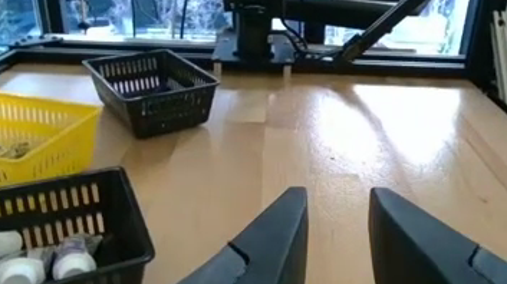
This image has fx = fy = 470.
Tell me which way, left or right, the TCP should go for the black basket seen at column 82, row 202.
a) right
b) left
b) left
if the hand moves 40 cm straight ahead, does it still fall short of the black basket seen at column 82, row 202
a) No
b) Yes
a) No
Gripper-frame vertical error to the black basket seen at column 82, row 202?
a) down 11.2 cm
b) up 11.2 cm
a) down 11.2 cm
